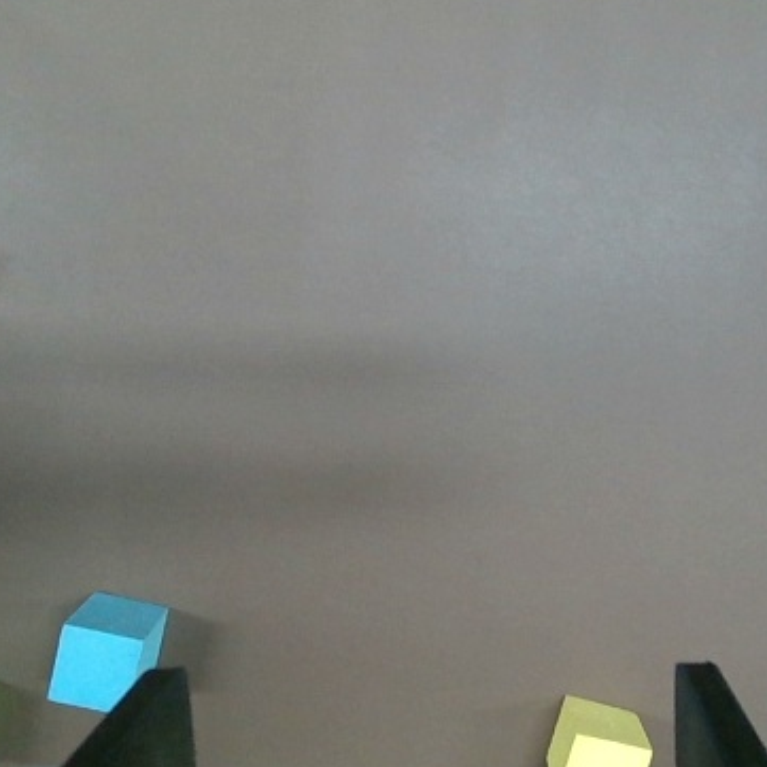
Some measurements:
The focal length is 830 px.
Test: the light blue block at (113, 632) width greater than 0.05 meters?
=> yes
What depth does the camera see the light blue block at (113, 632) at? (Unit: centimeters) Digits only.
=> 59.7
